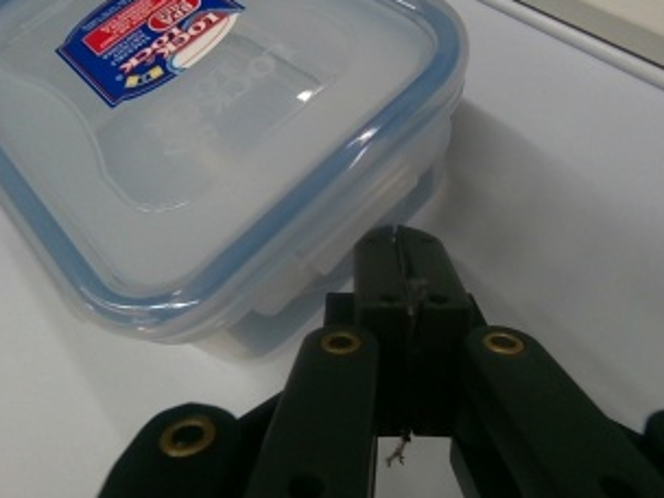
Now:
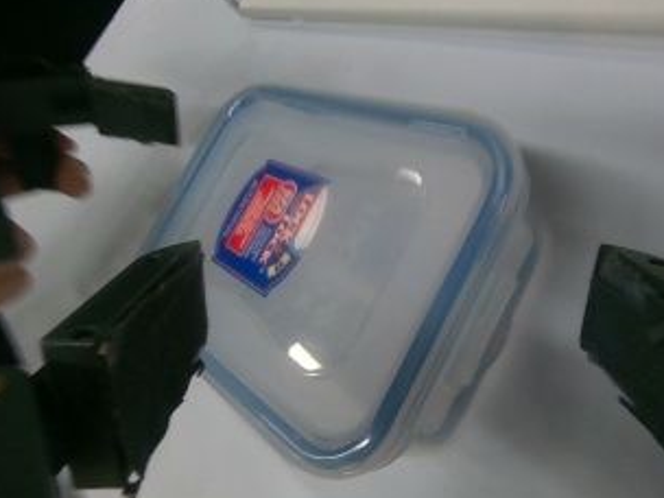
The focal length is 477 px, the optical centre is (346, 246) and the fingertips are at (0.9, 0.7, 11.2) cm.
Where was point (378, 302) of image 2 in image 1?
[255, 147]
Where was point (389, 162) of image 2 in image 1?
[323, 10]
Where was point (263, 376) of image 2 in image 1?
[68, 194]
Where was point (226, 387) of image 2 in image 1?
[9, 194]
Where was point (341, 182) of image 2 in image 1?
[258, 13]
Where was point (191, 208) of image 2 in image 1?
out of view
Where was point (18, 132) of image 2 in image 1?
out of view
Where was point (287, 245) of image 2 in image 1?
[163, 59]
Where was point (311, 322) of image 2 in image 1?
[161, 148]
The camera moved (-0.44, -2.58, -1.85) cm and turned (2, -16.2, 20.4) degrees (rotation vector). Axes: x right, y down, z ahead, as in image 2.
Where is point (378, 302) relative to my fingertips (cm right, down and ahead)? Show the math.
Same point in image 1: (255, 147)
Lens distortion: small
With the camera's turn undone = (255, 147) rotated by (-2, 16.2, -20.4) degrees = (363, 179)
Parallax in y = 179 - 302 = -123 px
Pixels from centre = 179 - 246 = -67 px
Depth = (focal length * move down - pixels from centre * move ahead) / parallax = (477 * (-2.58) - (-67) * (-1.85)) / (-123) = (-1230.66 - 123.95) / (-123) = -1354.61 / (-123) = 11.0 cm
Right of the camera = (x - centre x) * depth / focal length = (378 - 346) * 11.0 / 477 = 0.7 cm
Down from the camera = (y - centre y) * depth / focal length = (302 - 246) * 11.0 / 477 = 1.3 cm
Offset = (right, down, depth) - fingertips = (0.7, 1.3, 11.0) - (0.9, 0.7, 11.2) = (-0.2, 0.6, -0.2) cm
Between the fingers? yes
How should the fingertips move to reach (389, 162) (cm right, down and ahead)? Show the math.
Same point in image 1: (323, 10)
Lens distortion: small
With the camera's turn undone = (323, 10) rotated by (-2, 16.2, -20.4) degrees = (378, 28)
Parallax in y = 28 - 162 = -134 px
Pixels from centre = 28 - 246 = -218 px
Depth = (focal length * move down - pixels from centre * move ahead) / parallax = (477 * (-2.58) - (-218) * (-1.85)) / (-134) = (-1230.66 - 403.3) / (-134) = -1633.96 / (-134) = 12.2 cm
Right of the camera = (x - centre x) * depth / focal length = (389 - 346) * 12.2 / 477 = 1.1 cm
Down from the camera = (y - centre y) * depth / focal length = (162 - 246) * 12.2 / 477 = -2.1 cm
Offset = (right, down, depth) - fingertips = (1.1, -2.1, 12.2) - (0.9, 0.7, 11.2) = (0.2, -2.8, 1.0) cm
Between the fingers? no
